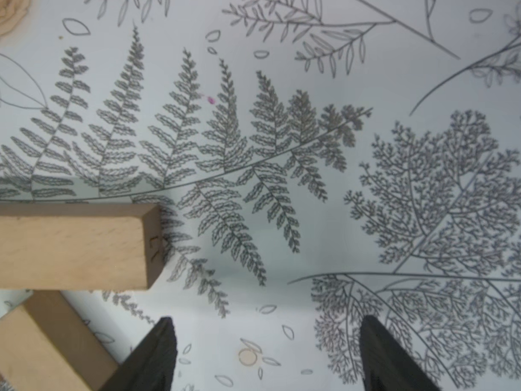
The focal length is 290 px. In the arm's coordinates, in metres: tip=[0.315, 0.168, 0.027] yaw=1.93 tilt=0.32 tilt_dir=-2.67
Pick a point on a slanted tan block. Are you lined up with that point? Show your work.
Slanted tan block: pixel (44, 350)
Going straight down, the gripper lands at: (267, 301)
Gap right in the picture ≈ -0.079 m
Gap up in the picture ≈ -0.012 m
Picture right, in the arm's axes = (cos(yaw), sin(yaw)) = (cos(1.93), sin(1.93)) = (-0.352, 0.936)
Picture up, in the arm's axes = (-sin(yaw), cos(yaw)) = (-0.936, -0.352)
Move = gap right × picture right + gap up × picture up = -0.079 × (-0.352, 0.936) + (-0.012) × (-0.936, -0.352) = (0.039, -0.070) m
Target = tip + move = (0.315, 0.168) + (0.039, -0.070) = (0.354, 0.098) m
Length of the move = √(0.039² + (-0.070)²) = 0.080 m
Lined up (within 0.02 m)? 0.080 ≥ 0.02, so no
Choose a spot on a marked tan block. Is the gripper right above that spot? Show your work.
Marked tan block: pixel (64, 247)
Going straight down, the gripper lands at: (267, 301)
Gap right in the picture ≈ -0.066 m
Gap up in the picture ≈ 0.026 m
Picture right, in the arm's axes = (cos(yaw), sin(yaw)) = (cos(1.93), sin(1.93)) = (-0.352, 0.936)
Picture up, in the arm's axes = (-sin(yaw), cos(yaw)) = (-0.936, -0.352)
Move = gap right × picture right + gap up × picture up = -0.066 × (-0.352, 0.936) + 0.026 × (-0.936, -0.352) = (-0.001, -0.071) m
Target = tip + move = (0.315, 0.168) + (-0.001, -0.071) = (0.314, 0.097) m
Length of the move = √((-0.001)² + (-0.071)²) = 0.071 m
Lined up (within 0.02 m)? 0.071 ≥ 0.02, so no
